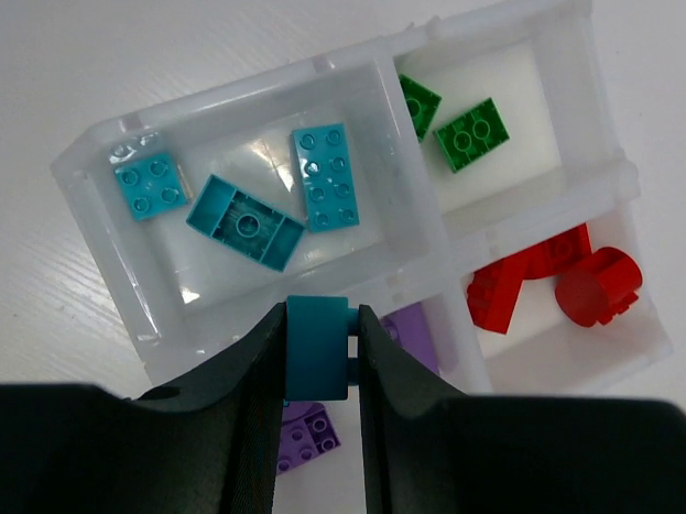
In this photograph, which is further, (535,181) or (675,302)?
(675,302)

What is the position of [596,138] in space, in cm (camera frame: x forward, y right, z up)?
(29.9, 17.7, 8.3)

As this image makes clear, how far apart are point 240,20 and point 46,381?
255mm

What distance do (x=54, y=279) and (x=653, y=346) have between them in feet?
1.262

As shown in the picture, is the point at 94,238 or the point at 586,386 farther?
the point at 586,386

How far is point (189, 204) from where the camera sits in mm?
266

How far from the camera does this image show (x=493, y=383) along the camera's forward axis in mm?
308

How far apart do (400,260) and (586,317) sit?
0.178 m

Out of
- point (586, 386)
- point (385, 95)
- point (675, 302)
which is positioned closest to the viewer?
point (385, 95)

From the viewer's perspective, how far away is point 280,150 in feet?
0.907

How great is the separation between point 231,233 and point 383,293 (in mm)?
92

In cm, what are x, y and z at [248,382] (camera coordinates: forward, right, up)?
(8.3, -1.8, -2.4)

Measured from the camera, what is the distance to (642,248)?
1.195 feet

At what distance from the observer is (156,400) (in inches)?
2.71

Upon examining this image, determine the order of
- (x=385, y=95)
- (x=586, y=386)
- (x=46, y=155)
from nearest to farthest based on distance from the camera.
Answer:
(x=385, y=95), (x=46, y=155), (x=586, y=386)

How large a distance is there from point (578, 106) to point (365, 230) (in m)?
0.176

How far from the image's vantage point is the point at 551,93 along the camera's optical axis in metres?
0.316

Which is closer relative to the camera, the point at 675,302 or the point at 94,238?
the point at 94,238

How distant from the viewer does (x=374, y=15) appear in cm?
28.7

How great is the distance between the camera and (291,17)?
0.274m

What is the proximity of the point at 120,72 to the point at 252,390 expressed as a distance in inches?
9.73

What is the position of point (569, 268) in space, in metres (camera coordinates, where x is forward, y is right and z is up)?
(0.318, 0.168, -0.008)

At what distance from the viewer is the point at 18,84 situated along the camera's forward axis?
9.54 inches
